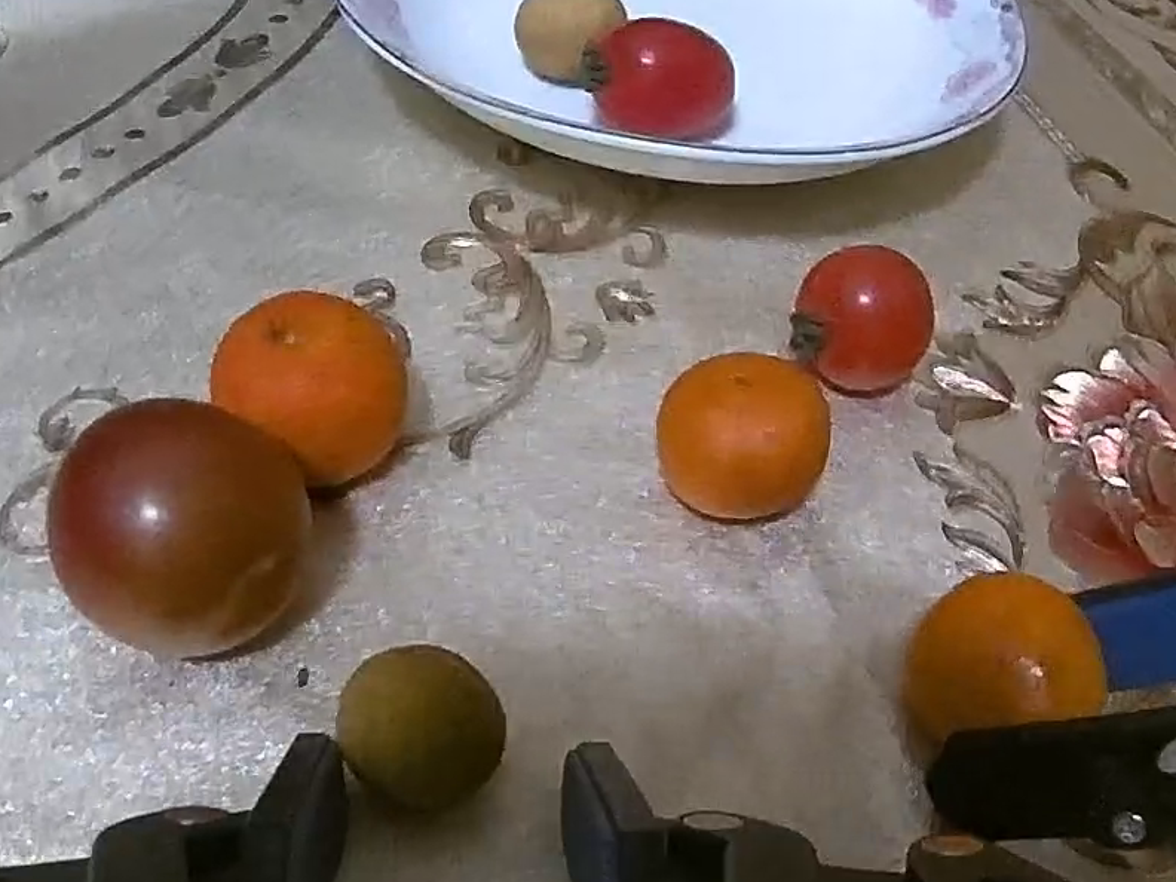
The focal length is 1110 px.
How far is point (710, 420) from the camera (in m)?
0.183
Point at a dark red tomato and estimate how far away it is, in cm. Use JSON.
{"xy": [178, 526], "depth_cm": 15.4}
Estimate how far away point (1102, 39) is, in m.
0.296
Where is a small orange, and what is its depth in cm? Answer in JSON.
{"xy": [1007, 667], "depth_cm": 15.0}
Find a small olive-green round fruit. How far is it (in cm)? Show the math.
Position in the image: (420, 726)
Endpoints: (358, 667), (481, 790)
Size in the image = √((481 − 358)² + (790 − 667)²) = 174 px
Physical size ≈ 2.5 cm
Distance = focal length × physical size / size in the image = 1110 × 2.5 / 174 = 15.9 cm
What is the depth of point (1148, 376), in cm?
21.4
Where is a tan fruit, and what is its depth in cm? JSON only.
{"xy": [569, 31], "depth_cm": 24.5}
